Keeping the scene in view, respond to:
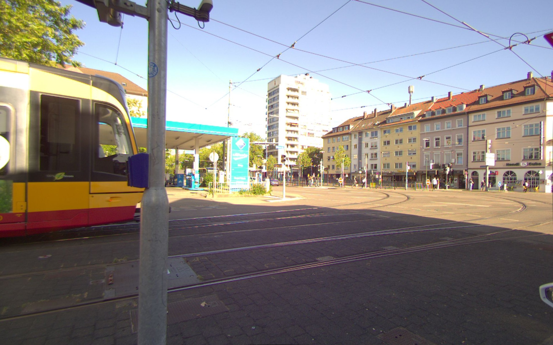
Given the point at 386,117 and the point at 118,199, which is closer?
the point at 118,199

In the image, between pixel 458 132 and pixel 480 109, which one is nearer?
pixel 480 109

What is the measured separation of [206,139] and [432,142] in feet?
171

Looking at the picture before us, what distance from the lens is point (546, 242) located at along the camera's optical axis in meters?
6.22

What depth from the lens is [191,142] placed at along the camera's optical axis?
31445 mm

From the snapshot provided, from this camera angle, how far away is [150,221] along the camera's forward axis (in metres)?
7.96

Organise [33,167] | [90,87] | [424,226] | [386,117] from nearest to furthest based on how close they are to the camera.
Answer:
[33,167]
[90,87]
[424,226]
[386,117]

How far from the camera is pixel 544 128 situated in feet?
147

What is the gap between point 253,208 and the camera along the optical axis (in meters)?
11.9

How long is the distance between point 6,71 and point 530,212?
16893 mm

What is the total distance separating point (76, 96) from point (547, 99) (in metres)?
61.6

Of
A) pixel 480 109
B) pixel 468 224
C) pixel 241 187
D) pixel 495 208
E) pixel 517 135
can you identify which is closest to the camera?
pixel 468 224

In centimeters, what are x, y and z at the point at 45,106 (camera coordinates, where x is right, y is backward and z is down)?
(-424, -515, -119)

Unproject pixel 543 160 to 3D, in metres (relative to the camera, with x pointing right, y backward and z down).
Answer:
(41.99, -44.88, -2.18)

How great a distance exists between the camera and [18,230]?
508 cm

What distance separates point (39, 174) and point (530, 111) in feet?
204

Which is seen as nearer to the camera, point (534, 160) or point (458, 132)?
point (534, 160)

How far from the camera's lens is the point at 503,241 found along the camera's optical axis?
6.26m

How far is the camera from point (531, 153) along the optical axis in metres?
48.7

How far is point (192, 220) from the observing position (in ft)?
27.3

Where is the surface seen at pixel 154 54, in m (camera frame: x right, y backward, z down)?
(-0.68, -1.54, -0.63)

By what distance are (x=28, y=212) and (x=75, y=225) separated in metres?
0.75

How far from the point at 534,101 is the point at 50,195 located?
6243cm
